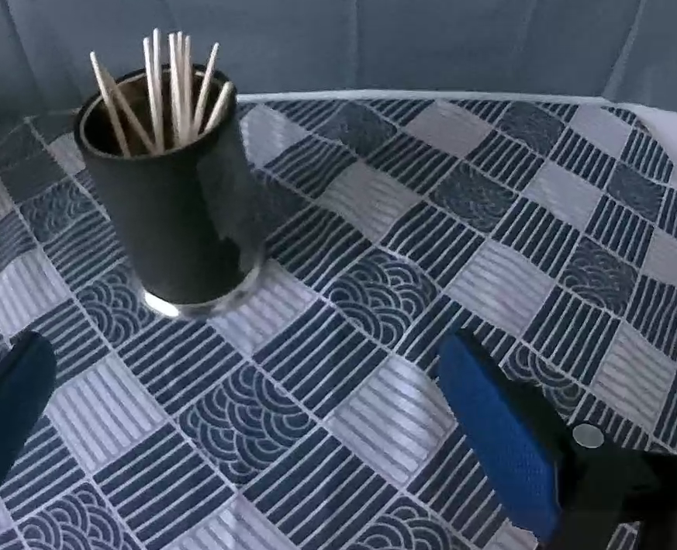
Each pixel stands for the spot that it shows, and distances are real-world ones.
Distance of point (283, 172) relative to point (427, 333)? About 218 millimetres
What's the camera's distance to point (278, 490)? About 298 millimetres
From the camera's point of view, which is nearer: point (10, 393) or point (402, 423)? Point (10, 393)
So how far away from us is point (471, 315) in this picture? About 382 millimetres
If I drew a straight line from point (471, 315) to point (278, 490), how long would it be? About 201 millimetres
